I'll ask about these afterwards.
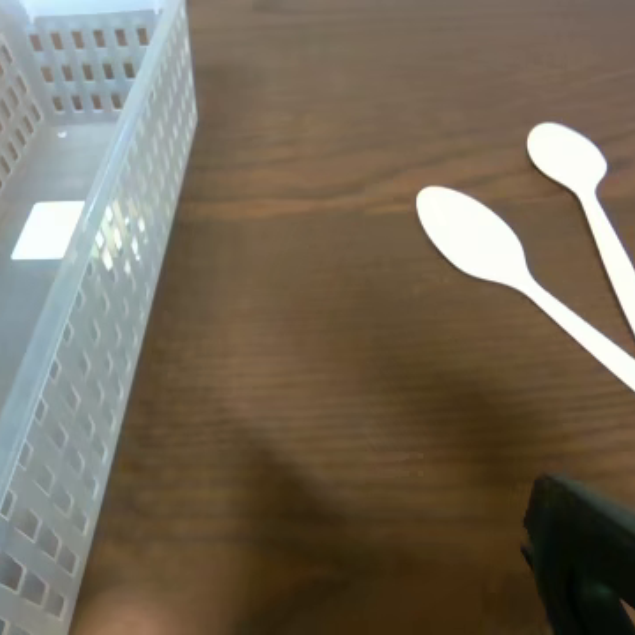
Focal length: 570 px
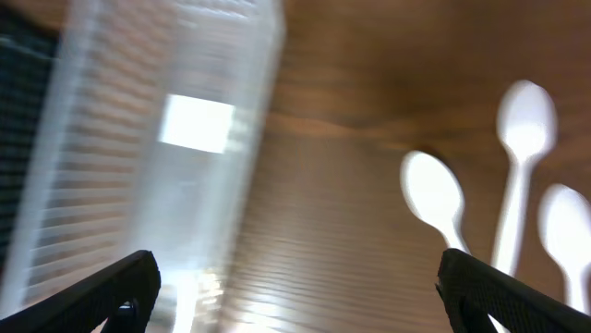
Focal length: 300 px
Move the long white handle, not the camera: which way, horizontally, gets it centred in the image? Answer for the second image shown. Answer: left
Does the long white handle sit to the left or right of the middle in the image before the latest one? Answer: right
